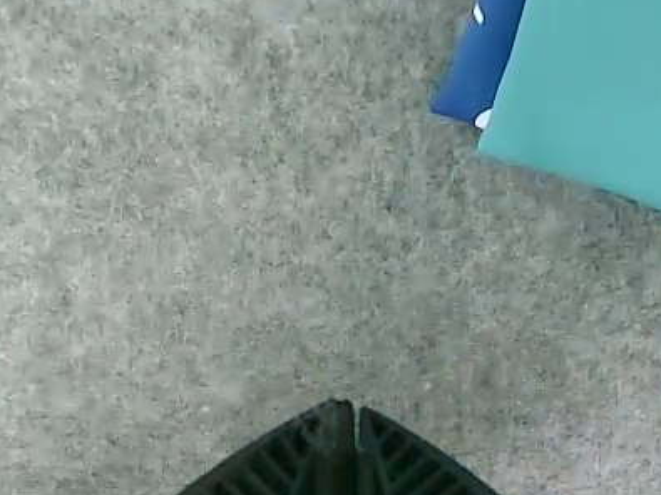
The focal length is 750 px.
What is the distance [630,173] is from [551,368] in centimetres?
7.7

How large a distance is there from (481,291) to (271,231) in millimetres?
64

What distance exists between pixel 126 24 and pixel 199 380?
0.344ft

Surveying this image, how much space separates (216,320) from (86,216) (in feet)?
0.155

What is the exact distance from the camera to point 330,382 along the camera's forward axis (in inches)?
9.28

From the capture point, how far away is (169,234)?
22.6 cm

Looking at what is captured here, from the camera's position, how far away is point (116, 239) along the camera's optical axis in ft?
0.746

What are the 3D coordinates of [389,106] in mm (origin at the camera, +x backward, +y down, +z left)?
(-209, -39, -16)

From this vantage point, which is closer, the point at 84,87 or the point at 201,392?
the point at 84,87

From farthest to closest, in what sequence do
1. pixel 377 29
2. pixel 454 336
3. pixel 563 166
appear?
pixel 454 336 → pixel 377 29 → pixel 563 166

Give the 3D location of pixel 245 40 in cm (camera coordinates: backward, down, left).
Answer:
(-20.8, -5.4, 2.2)

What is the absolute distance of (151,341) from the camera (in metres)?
0.236

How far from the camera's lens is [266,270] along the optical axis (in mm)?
226

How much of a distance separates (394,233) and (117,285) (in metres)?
0.084

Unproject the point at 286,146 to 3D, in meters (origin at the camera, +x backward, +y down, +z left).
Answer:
(-0.215, -0.028, 0.012)

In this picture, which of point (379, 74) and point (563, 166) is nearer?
point (563, 166)

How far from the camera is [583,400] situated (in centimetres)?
23.1

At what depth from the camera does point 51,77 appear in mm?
215

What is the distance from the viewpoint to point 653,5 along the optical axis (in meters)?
0.165

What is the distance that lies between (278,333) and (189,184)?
0.051 metres

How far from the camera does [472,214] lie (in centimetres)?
21.6

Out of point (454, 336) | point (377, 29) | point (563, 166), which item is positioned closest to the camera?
point (563, 166)
